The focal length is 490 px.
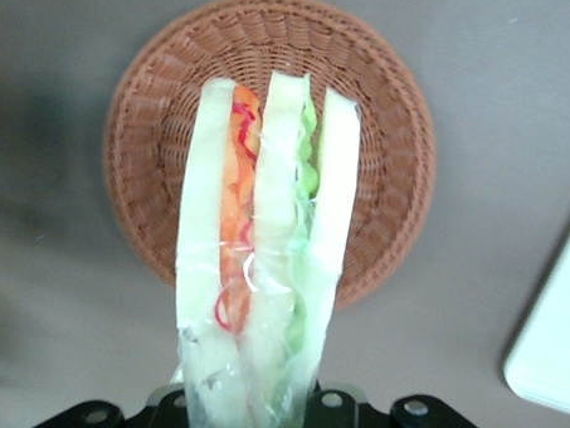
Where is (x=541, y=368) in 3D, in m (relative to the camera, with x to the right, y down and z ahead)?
(0.278, 0.167, 0.520)

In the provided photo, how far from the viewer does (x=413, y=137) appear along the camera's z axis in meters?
0.416

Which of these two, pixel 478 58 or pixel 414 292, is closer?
pixel 478 58

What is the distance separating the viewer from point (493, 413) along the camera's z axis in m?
0.544

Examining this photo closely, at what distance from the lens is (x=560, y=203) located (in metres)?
0.476

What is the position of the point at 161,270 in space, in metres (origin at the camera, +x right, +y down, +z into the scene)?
(-0.116, 0.053, 0.465)

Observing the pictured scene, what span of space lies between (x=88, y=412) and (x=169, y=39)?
14.11 inches

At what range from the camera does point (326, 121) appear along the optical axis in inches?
5.37

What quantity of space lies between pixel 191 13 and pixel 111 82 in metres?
0.122

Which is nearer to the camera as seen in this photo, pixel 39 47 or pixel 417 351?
pixel 39 47

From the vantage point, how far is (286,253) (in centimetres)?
12.2

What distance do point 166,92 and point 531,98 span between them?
1.125 feet

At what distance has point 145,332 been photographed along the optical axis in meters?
0.546

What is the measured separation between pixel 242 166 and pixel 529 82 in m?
0.414

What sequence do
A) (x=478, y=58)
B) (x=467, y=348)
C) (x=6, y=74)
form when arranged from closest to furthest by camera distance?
(x=478, y=58) < (x=6, y=74) < (x=467, y=348)

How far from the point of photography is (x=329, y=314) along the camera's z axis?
0.123 metres

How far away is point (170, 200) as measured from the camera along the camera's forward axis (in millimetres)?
486

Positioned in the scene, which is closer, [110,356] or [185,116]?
[185,116]

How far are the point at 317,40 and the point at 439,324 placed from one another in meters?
0.317

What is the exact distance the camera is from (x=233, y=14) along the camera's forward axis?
15.92 inches

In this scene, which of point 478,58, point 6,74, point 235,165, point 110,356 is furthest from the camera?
point 110,356

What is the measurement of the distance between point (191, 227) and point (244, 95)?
4.3 centimetres

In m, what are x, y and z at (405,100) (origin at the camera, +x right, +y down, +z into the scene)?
(0.101, -0.095, 0.402)
